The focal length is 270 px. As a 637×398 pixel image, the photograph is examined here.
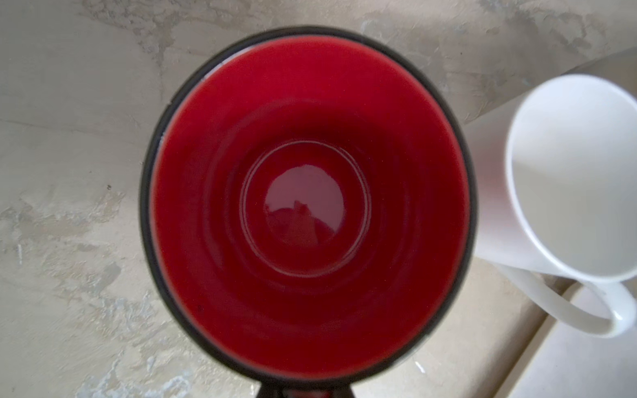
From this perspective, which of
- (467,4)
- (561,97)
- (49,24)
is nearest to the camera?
(561,97)

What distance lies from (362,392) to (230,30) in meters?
0.264

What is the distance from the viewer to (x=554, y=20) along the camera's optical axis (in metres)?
0.256

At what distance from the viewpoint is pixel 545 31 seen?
0.252 m

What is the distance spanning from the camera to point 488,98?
235mm

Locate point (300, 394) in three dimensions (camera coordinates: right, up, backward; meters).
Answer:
(-0.005, -0.046, -0.071)

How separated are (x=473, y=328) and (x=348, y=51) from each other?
216 millimetres

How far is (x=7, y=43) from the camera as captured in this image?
0.175 meters

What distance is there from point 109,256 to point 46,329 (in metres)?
0.053

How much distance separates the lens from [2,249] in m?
0.164

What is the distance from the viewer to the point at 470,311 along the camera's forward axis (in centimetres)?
21.4

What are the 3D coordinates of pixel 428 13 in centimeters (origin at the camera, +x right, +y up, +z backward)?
(9.3, 14.9, -23.4)

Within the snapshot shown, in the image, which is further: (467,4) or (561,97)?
(467,4)

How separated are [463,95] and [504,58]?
54 millimetres

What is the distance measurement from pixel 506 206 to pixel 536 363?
173 millimetres

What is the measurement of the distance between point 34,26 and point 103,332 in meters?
0.204

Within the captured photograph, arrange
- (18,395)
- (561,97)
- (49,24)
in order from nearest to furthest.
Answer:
(561,97) → (18,395) → (49,24)

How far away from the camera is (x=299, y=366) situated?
0.071 metres

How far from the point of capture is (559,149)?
15.5 centimetres

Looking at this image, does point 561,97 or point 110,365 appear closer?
point 561,97

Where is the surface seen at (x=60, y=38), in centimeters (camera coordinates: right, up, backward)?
(-18.3, 10.6, -18.1)

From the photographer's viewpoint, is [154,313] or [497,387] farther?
[497,387]

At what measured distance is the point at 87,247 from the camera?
173 millimetres
